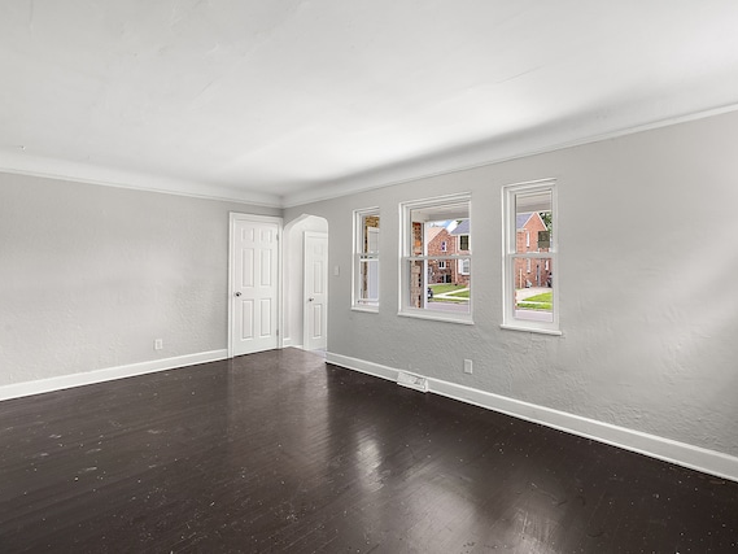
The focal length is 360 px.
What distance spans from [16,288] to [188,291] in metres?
1.70

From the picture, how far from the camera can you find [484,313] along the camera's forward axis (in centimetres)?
353

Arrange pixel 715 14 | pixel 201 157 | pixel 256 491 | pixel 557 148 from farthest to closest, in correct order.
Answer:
pixel 201 157, pixel 557 148, pixel 256 491, pixel 715 14

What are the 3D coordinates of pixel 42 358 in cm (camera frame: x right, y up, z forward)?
(-355, -89, 407)

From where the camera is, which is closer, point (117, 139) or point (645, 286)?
point (645, 286)

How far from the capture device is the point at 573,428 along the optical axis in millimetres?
2935

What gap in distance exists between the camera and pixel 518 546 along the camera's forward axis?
5.71ft

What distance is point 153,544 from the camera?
1.80 metres

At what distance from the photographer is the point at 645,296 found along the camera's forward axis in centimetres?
261

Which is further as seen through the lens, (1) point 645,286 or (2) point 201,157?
(2) point 201,157

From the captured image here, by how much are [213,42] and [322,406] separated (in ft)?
9.84

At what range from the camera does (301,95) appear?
249cm

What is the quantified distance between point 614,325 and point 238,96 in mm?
3228

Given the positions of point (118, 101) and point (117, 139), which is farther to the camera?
point (117, 139)

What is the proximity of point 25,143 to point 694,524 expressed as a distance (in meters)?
5.78

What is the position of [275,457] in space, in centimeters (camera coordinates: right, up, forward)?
(-66, -129, 262)

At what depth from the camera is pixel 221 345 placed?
545cm

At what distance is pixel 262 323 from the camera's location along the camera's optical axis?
19.4 feet

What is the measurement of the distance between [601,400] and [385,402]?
1.87 meters

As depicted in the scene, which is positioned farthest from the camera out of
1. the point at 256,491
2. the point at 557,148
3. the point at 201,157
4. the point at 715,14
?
the point at 201,157

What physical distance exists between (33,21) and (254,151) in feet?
6.53

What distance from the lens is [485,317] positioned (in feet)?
11.6

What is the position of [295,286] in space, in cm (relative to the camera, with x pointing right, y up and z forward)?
(-126, -16, 629)
